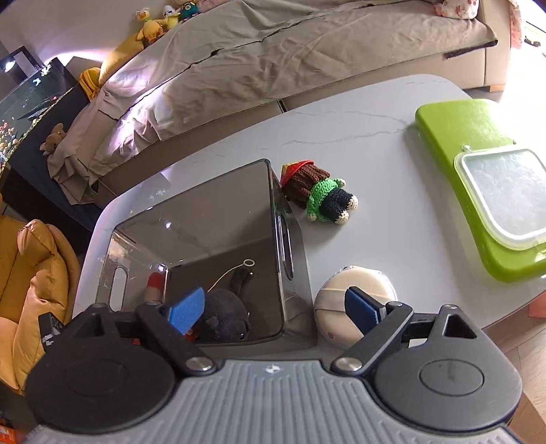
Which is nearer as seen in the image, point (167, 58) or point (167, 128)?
point (167, 128)

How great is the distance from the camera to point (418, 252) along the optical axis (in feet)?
1.035

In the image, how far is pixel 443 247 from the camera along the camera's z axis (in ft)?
0.988

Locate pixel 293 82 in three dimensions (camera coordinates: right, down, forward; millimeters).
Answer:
(81, -604, 895)

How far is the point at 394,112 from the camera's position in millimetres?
473

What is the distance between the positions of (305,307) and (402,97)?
1.726 ft

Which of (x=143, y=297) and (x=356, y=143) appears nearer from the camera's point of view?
(x=143, y=297)

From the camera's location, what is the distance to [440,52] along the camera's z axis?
71.4 cm

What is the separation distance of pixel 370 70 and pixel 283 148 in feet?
2.210

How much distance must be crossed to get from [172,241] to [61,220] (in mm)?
1367

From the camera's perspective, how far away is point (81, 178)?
1153mm

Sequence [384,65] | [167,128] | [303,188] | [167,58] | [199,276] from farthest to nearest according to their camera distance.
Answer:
[167,58] → [167,128] → [384,65] → [199,276] → [303,188]

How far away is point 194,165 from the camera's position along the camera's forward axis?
2.167 feet

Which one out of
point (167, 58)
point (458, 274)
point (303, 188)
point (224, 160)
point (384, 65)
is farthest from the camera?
point (167, 58)

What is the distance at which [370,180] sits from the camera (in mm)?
410

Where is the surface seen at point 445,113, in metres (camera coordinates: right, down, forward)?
(0.340, -0.237, 0.379)

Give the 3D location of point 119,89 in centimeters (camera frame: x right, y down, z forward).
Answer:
(-106.0, -98.4, 131.5)

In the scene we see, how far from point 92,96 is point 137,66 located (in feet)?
1.613

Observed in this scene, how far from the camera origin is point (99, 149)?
1.176 metres

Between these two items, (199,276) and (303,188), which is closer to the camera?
(303,188)

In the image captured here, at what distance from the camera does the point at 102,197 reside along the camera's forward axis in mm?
1314

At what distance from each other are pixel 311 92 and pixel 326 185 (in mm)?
759

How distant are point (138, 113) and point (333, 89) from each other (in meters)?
0.992
